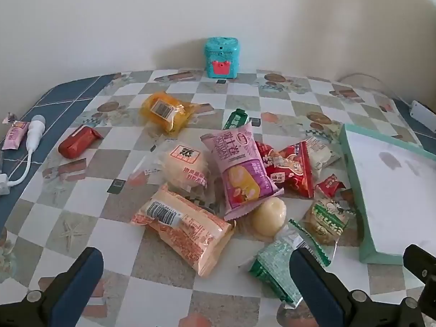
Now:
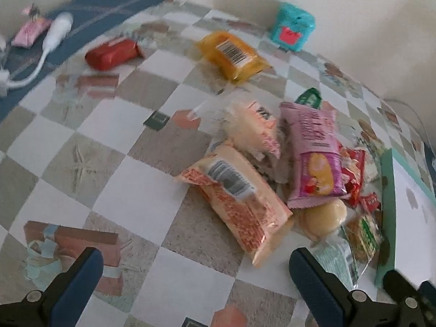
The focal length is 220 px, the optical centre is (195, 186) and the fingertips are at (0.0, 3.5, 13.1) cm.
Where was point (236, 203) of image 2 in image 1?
[173, 230]
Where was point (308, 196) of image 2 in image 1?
[241, 205]
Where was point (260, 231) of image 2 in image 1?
[196, 246]
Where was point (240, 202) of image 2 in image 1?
[175, 228]
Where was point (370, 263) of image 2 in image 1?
[341, 243]
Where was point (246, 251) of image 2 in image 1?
[191, 266]
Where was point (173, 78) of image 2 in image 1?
[126, 147]
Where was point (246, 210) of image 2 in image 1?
[181, 233]
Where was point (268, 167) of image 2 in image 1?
[198, 193]
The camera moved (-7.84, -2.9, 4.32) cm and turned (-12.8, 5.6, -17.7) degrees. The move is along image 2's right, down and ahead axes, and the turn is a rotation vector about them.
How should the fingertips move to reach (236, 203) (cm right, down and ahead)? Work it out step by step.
Same point in image 1: (173, 230)
Lens distortion: small
With the camera's turn undone = (173, 230) rotated by (12.8, -5.6, 17.7) degrees = (147, 169)
Disparity in x = 147 − 236 = -89 px
Pixels from centre = 147 − 195 = -48 px
Depth = (focal length × move right − pixels from centre × move ahead) ÷ disparity = (220 × (-7.84) − (-48) × 4.32) ÷ (-89) = (-1724.8 − (-207.36)) ÷ (-89) = -1517.44 ÷ (-89) = 17.0 cm
Right of the camera = (x − centre x) × depth ÷ focal length = (236 − 195) × 17.0 ÷ 220 = 3.2 cm
Down from the camera = (y − centre y) × depth ÷ focal length = (203 − 186) × 17.0 ÷ 220 = 1.3 cm
Offset = (right, down, depth) − fingertips = (3.2, 1.3, 17.0) − (0.0, 3.5, 13.1) = (3.2, -2.2, 3.9) cm
Between the fingers? no
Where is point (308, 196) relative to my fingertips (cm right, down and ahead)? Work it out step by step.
Same point in image 1: (241, 205)
Lens distortion: too large to triangulate
Depth ≈ 18.3 cm
Right of the camera ≈ 10.4 cm
Down from the camera ≈ 0.9 cm
Offset = (right, down, depth) − fingertips = (10.4, 0.9, 18.3) − (0.0, 3.5, 13.1) = (10.4, -2.6, 5.2) cm
Between the fingers? no
